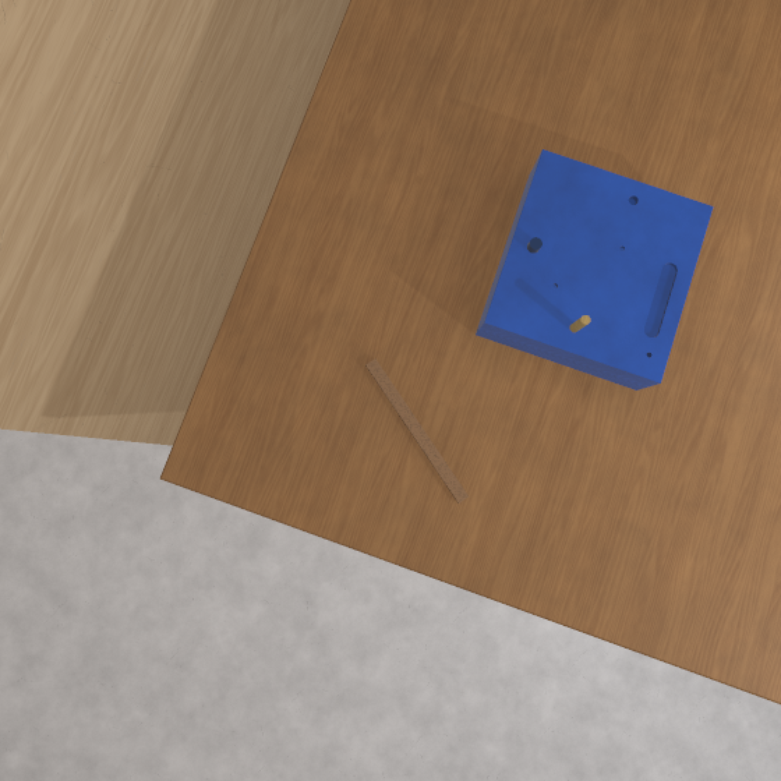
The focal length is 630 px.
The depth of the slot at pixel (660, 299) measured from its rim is 0.4 cm.
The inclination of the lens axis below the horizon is 83°.
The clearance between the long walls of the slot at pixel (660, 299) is 1.5 cm.
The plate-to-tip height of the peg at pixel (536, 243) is 1.0 cm.
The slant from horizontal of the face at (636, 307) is 0°.
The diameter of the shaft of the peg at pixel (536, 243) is 1.2 cm.
